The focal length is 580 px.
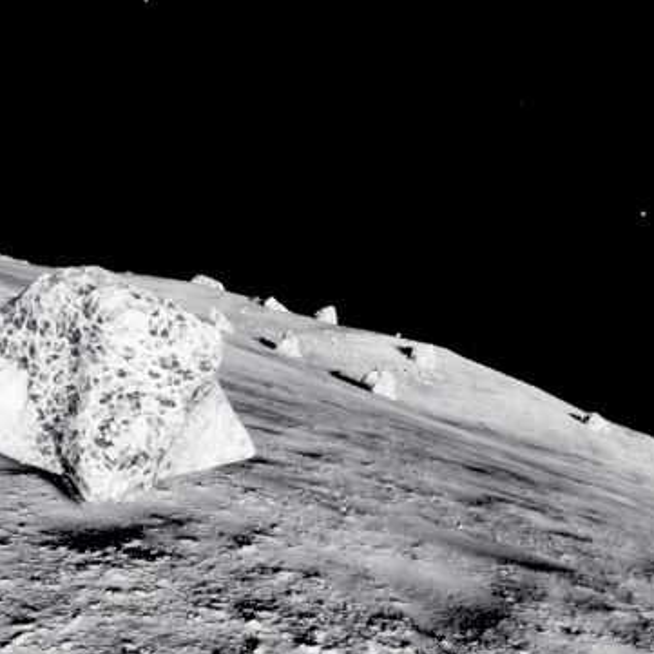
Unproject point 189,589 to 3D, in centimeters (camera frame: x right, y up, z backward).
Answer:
(-70, -135, -297)

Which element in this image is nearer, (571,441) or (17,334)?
(17,334)

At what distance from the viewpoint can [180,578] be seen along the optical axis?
10.0ft

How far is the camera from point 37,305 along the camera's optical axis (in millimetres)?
3369

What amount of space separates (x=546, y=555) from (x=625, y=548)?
2.47 m

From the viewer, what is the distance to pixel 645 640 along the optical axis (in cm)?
378

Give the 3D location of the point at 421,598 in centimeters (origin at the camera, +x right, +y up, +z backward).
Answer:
(58, -168, -355)

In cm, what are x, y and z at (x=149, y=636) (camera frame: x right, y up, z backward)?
(-76, -133, -249)

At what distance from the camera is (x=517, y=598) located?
393 cm

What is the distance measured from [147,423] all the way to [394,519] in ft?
9.04

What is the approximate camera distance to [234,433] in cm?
432

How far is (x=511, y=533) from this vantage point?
6.03 m

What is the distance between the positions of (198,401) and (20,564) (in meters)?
1.33

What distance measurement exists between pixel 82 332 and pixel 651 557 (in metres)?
7.06

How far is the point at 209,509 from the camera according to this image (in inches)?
163

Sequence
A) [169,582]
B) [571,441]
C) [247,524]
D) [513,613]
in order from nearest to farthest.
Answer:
[169,582], [513,613], [247,524], [571,441]

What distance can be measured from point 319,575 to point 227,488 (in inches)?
56.7

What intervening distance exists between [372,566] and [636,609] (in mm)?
2168

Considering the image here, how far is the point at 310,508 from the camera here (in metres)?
4.75

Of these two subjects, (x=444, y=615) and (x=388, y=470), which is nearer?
(x=444, y=615)

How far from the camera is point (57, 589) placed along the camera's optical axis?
2.67 metres

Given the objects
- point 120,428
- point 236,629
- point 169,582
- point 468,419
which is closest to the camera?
point 236,629

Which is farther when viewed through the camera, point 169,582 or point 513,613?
point 513,613
